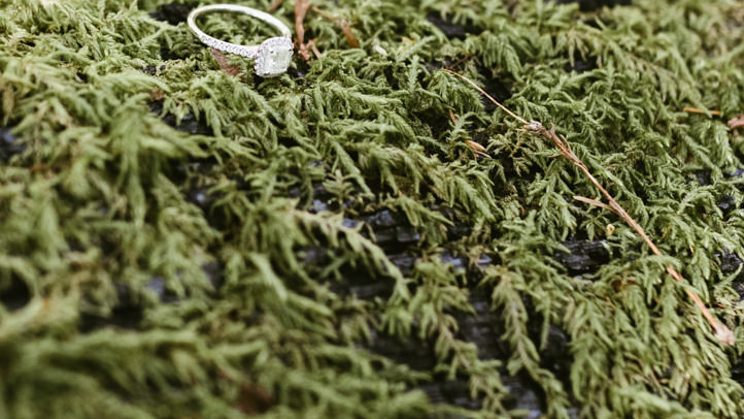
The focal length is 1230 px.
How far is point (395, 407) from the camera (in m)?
0.193
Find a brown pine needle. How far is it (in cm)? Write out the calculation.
Pixel: (604, 201)
Edges: (451, 69), (732, 340)
Span in pixels = sqrt((732 - 451)**2 + (340 - 69)**2) = 390 px
Actual span ~ 7.0 cm
Distance = focal length * actual span / span in pixels = 1230 * 7.0 / 390 = 22.1 cm
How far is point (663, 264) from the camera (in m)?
0.214
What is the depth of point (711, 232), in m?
0.220
